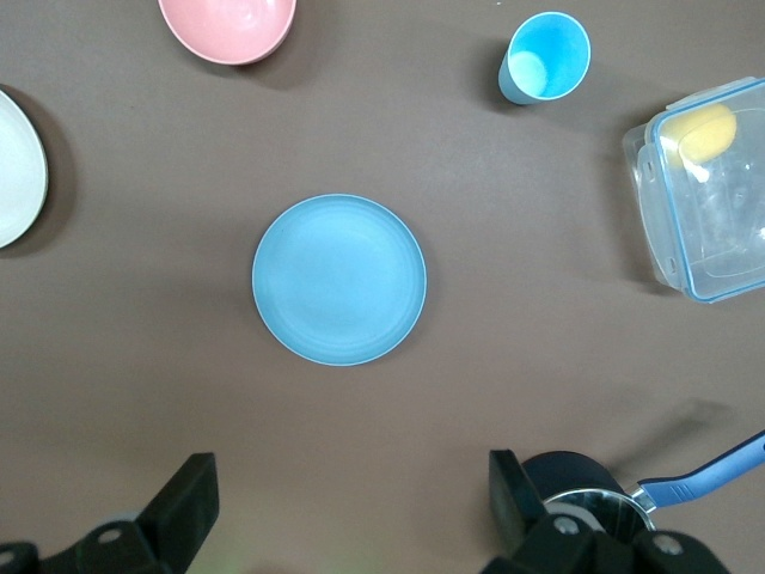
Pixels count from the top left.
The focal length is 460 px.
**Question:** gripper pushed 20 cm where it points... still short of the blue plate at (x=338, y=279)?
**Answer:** Yes.

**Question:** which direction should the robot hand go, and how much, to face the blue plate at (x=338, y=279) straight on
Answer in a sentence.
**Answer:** For the TCP to aim directly at the blue plate at (x=338, y=279), the required in-plane correction is 4.1 cm left and 2.6 cm up.

